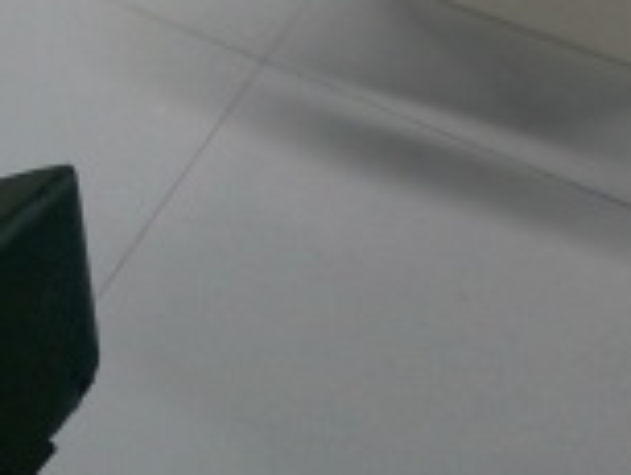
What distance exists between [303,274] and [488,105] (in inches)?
2.13

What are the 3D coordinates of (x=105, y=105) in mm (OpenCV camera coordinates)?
(-48, -31, 216)

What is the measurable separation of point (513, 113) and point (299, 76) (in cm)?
5.0

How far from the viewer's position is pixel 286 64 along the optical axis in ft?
0.685

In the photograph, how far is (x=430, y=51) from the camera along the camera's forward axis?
201 mm

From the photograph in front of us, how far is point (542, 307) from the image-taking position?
0.172 m

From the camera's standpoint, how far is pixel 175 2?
22.4 cm

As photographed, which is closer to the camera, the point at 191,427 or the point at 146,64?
the point at 191,427

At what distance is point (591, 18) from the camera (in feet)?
0.560

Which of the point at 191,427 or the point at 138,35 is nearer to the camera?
the point at 191,427

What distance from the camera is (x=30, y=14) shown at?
0.765ft

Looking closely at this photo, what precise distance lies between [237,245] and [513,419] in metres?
0.067

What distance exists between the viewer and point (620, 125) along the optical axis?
18.3 centimetres

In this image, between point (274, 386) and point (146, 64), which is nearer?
point (274, 386)

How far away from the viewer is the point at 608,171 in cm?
17.9

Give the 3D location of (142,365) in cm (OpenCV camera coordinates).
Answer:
(-3.3, 2.5, 18.7)

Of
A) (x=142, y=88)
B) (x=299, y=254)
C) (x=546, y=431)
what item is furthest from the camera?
(x=142, y=88)

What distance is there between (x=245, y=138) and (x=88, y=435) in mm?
69

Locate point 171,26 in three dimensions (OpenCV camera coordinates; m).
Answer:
(-0.035, -0.051, 0.221)

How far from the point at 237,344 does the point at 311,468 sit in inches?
1.14

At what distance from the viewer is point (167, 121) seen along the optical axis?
0.689ft

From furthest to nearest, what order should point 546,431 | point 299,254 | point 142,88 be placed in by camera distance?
point 142,88
point 299,254
point 546,431

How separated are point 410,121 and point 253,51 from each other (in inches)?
1.71
